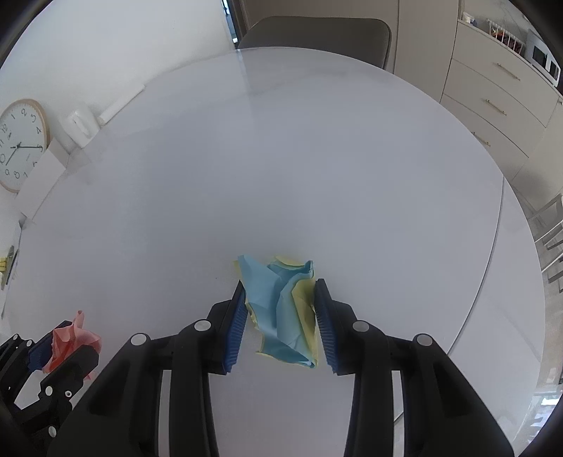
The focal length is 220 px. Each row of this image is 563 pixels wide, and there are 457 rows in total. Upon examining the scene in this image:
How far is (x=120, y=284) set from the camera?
153mm

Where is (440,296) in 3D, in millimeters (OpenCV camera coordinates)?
(110, 45, 115)

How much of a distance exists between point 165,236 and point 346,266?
0.482 ft

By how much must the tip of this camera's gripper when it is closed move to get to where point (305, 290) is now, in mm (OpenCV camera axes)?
(12, -7, -21)

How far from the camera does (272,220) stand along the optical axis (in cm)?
16.0

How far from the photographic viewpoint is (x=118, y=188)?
217 millimetres

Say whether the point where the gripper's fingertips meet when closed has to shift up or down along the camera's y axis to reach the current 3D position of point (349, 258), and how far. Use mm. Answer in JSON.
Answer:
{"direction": "up", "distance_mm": 19}

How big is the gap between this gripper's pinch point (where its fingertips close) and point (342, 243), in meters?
0.053

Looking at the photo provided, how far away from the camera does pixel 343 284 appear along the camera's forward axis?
131mm

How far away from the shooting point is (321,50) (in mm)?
350

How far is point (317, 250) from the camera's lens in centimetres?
14.5

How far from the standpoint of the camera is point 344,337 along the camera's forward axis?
72mm

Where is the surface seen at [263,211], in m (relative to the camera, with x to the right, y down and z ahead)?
(-0.013, -0.015, 0.165)

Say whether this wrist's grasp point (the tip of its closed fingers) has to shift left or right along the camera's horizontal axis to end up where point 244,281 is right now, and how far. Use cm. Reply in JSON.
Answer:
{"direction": "left", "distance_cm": 1.9}

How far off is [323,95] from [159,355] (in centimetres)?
30.1

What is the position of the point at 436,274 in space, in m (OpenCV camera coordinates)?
(0.110, 0.030, 0.122)

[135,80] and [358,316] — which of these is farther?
[135,80]

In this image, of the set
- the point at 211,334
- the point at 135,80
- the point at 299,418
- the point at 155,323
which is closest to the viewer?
the point at 211,334

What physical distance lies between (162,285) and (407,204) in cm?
20.3

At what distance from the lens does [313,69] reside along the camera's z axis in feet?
0.941

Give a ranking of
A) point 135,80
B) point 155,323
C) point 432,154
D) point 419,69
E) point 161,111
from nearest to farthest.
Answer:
1. point 155,323
2. point 432,154
3. point 161,111
4. point 135,80
5. point 419,69

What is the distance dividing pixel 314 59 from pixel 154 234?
0.401m

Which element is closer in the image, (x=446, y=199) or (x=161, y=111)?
(x=446, y=199)

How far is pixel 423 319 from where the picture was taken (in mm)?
111

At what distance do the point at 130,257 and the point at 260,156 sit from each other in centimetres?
15.6

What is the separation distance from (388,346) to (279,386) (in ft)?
0.259

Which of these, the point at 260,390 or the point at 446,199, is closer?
the point at 260,390
